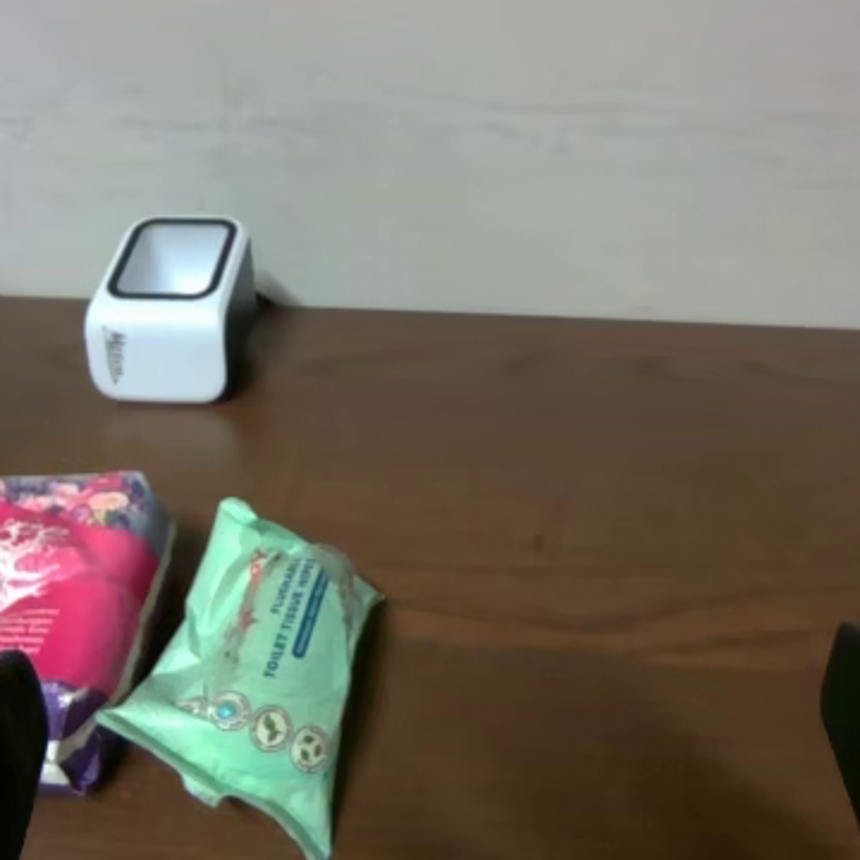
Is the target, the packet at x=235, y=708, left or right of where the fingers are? Left!
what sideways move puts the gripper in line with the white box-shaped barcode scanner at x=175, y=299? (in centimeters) Close to 14.7 cm left.
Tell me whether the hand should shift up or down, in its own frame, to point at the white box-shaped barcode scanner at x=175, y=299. Move the gripper down.
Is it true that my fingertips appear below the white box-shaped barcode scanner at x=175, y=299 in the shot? Yes.
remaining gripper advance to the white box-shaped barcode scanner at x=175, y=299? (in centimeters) Estimated 38.0 cm.
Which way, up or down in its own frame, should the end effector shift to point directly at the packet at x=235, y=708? Move the gripper down.
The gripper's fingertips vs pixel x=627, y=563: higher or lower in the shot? In the shot, the gripper's fingertips appear lower than pixel x=627, y=563.
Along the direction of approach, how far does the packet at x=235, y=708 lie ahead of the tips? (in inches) The packet at x=235, y=708: 4.4 in.
